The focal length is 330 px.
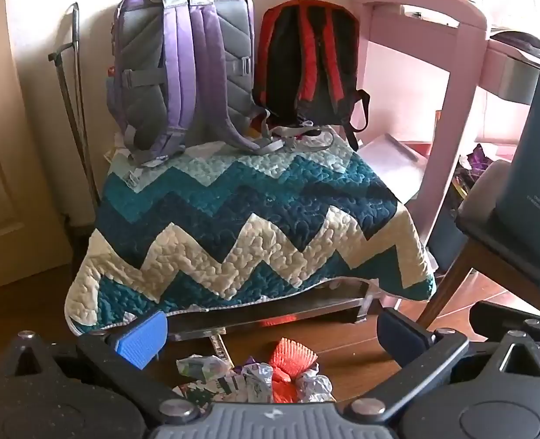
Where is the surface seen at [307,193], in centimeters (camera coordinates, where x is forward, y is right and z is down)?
(63.7, 7.2, -5.1)

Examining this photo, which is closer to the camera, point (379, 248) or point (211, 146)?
point (379, 248)

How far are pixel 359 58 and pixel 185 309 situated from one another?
0.773 metres

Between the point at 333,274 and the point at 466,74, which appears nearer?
the point at 466,74

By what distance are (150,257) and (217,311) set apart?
271 mm

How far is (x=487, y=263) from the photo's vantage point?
1.574 ft

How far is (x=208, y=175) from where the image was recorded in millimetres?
683

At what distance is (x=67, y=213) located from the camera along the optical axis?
3.160 ft

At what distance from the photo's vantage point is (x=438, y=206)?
621 millimetres

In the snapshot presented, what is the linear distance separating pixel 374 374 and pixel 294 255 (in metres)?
0.400

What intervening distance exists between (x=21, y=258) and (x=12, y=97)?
532mm

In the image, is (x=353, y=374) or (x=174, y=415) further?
(x=353, y=374)

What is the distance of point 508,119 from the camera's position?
1.180 m

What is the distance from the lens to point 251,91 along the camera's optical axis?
2.432ft

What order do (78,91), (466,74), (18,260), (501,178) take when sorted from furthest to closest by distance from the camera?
(18,260) > (78,91) > (501,178) > (466,74)

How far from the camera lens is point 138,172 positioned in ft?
2.244

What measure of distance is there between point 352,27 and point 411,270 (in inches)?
25.42

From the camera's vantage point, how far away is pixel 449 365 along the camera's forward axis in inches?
2.87

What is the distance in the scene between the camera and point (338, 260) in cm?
64.4

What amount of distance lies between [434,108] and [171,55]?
0.938m

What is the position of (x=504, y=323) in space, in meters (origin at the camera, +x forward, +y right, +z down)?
(0.127, 0.118, 0.051)

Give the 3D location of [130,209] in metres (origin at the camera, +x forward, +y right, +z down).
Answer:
(0.585, -0.265, -0.020)

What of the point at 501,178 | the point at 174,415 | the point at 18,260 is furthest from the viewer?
the point at 18,260
